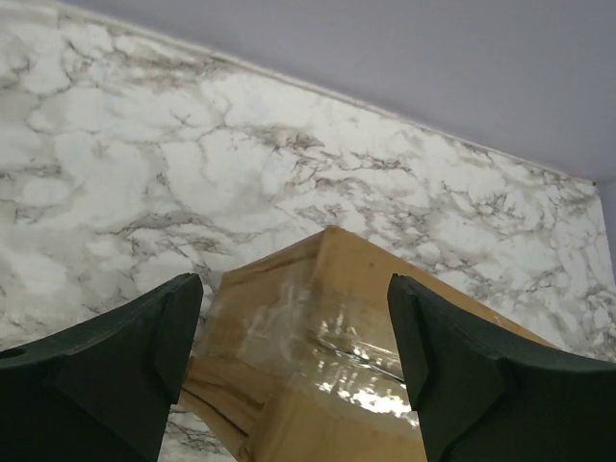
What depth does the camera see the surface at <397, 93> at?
0.520 m
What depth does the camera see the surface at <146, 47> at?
0.401 m
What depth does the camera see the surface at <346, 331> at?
0.203 m
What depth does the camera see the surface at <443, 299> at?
0.112 m
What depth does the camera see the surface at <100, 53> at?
0.377 m
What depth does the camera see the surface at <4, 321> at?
0.300 m
